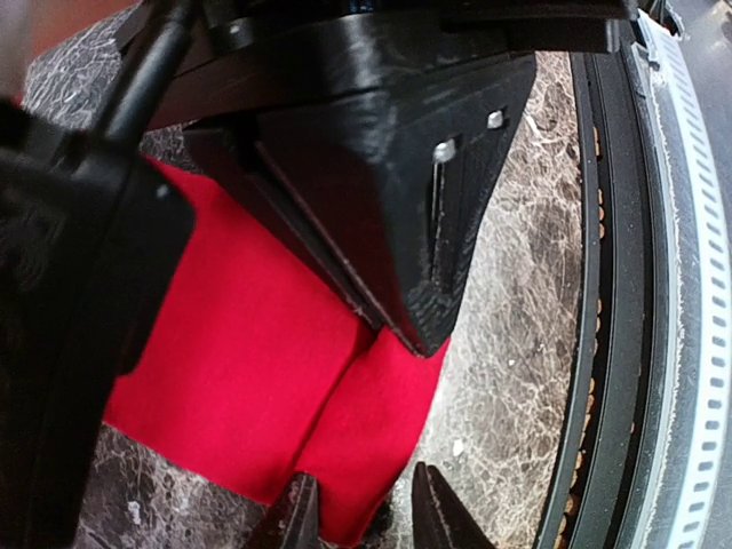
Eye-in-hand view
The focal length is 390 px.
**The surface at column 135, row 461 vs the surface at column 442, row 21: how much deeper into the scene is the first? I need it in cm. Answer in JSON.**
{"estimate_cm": 5.3}

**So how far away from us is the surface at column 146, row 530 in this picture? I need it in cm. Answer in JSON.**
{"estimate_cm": 9.3}

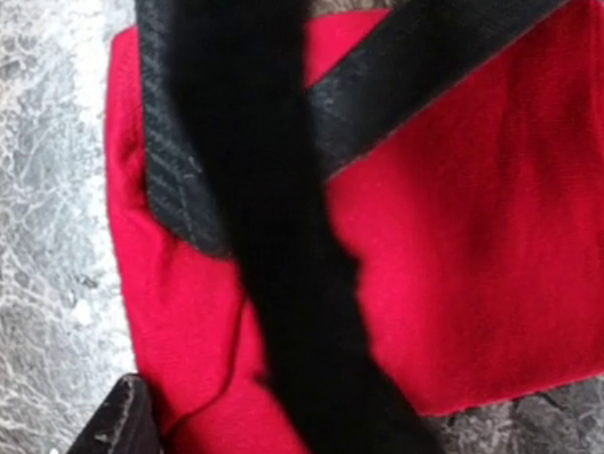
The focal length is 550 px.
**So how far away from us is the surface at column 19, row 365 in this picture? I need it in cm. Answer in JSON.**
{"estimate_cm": 10.5}

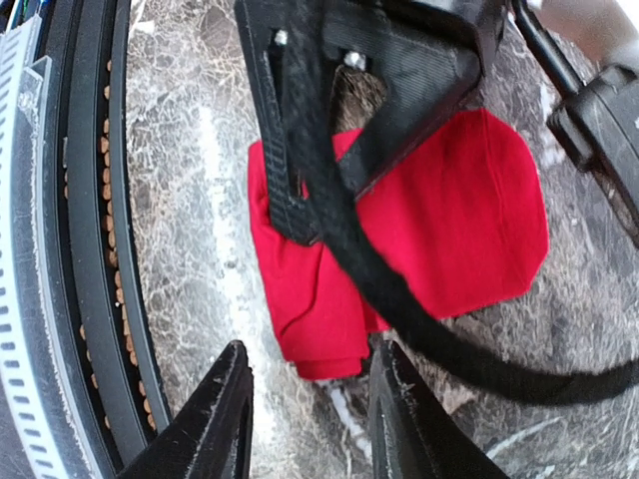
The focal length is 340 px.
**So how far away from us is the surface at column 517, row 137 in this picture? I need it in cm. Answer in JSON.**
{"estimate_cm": 12.0}

